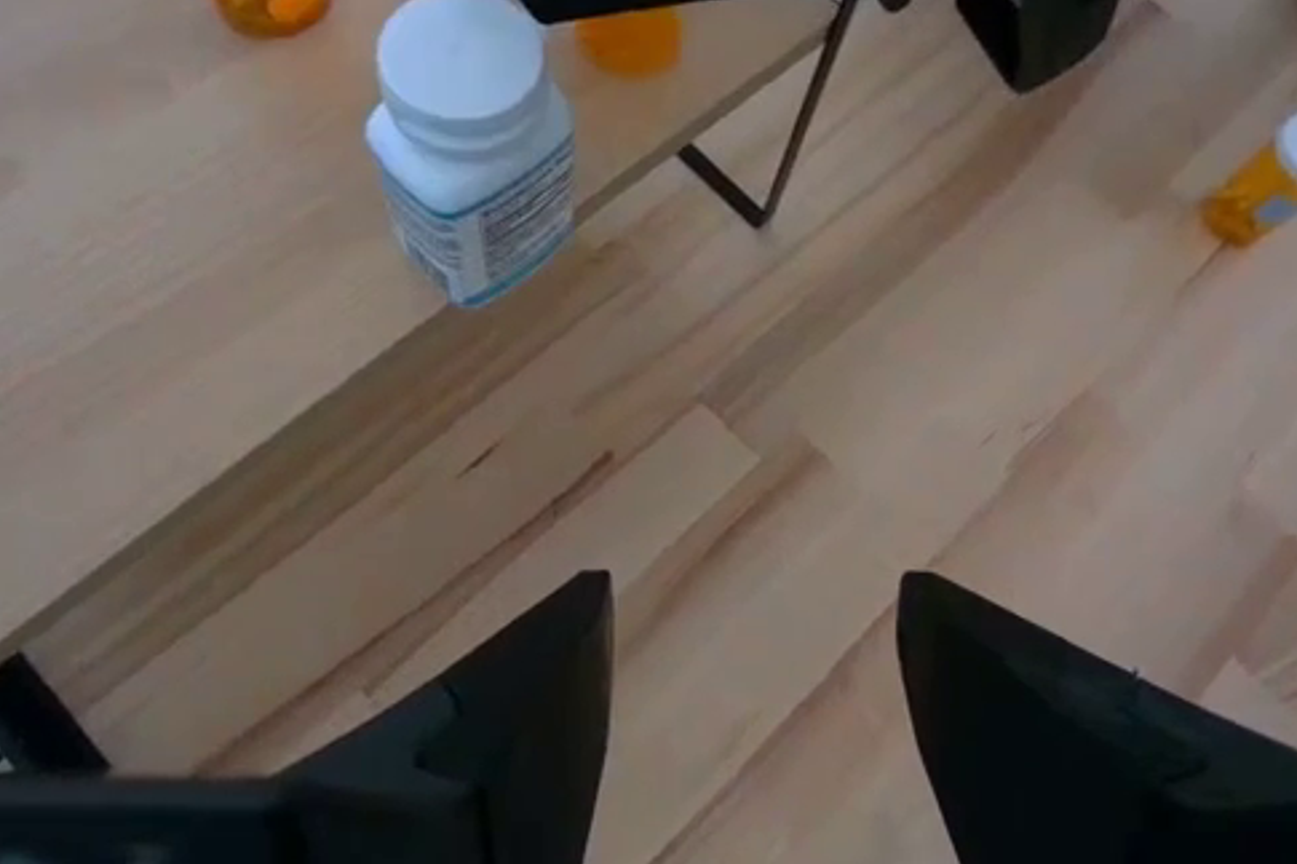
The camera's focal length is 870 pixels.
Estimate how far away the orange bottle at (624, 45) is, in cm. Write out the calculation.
Real size ≈ 3.4 cm
Opposite edges: (584, 52), (679, 37)
Size in pixels = √((679 − 584)² + (52 − 37)²) = 96 px
Distance = focal length × real size / size in pixels = 870 × 3.4 / 96 = 30.8 cm
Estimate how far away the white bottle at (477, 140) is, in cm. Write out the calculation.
Real size ≈ 4.9 cm
Opposite edges: (383, 171), (569, 111)
Size in pixels = √((569 − 383)² + (171 − 111)²) = 195 px
Distance = focal length × real size / size in pixels = 870 × 4.9 / 195 = 21.9 cm
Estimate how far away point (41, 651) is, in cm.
35.8
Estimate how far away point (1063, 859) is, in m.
0.070
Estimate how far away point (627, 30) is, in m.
0.289
